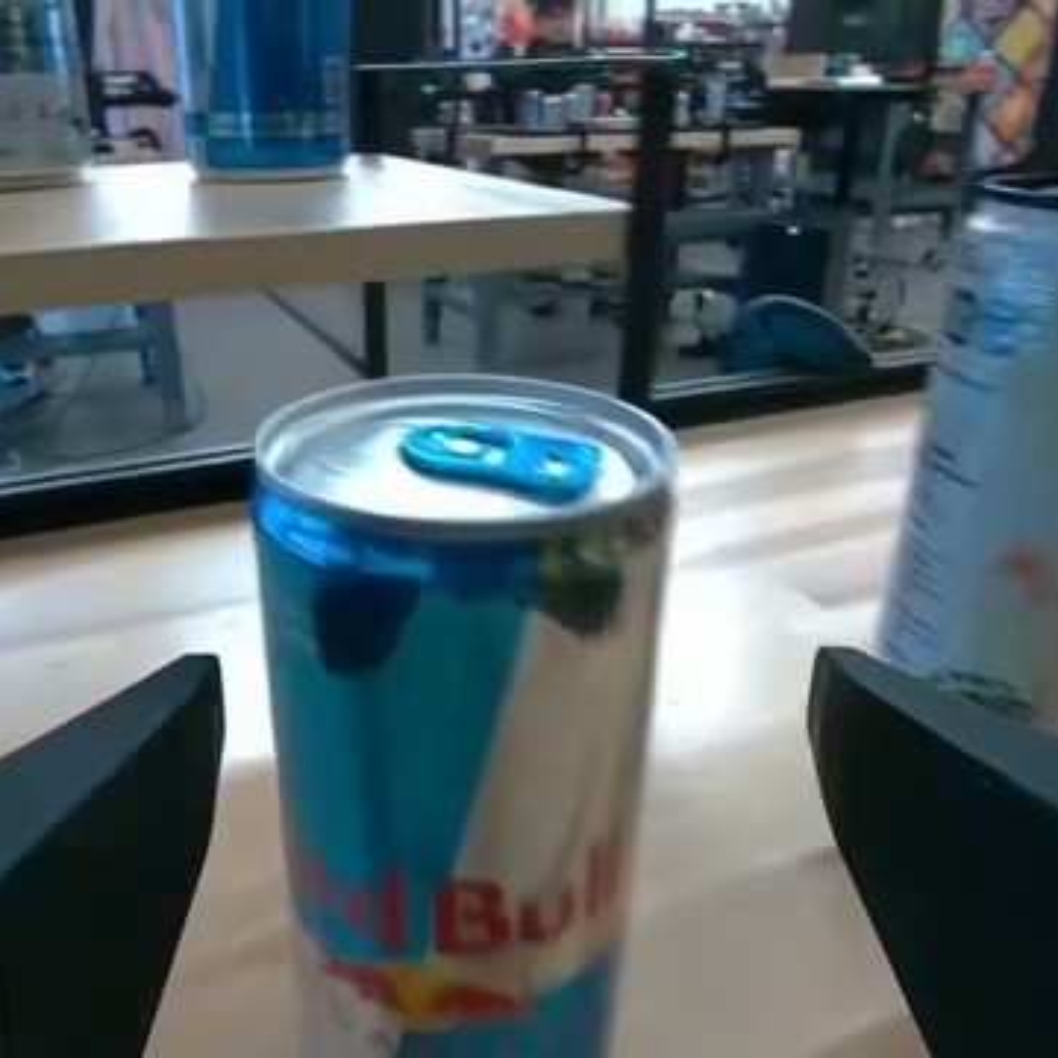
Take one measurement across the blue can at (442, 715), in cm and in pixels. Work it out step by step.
True size ≈ 4.9 cm
Opposite edges: (271, 715), (650, 715)
Size in the image = 650 - 271 = 379 px
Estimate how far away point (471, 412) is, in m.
0.128
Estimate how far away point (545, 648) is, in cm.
10.6
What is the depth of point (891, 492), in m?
0.451
